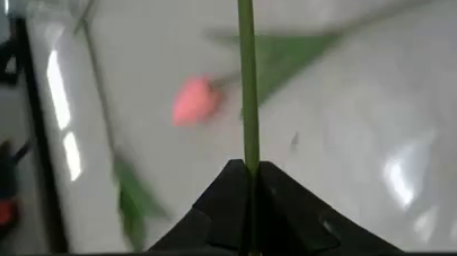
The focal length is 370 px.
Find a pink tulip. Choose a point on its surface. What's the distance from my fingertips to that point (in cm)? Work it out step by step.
Where the fingertips would meet: at (252, 180), depth ≈ 11.0 cm
Pink tulip: at (198, 100), depth ≈ 29.4 cm
Forward = object depth - fingertip depth = 29.4 - 11.0 = 18.4 cm
Right of the fingertips ≈ -2.6 cm
Down from the fingertips ≈ -3.1 cm
Total distance = √(forward² + right² + down²) = √(18.4² + (-2.6)² + (-3.1)²) = 18.8 cm
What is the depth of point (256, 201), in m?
0.090
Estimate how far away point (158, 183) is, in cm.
35.7
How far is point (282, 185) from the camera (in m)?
0.087
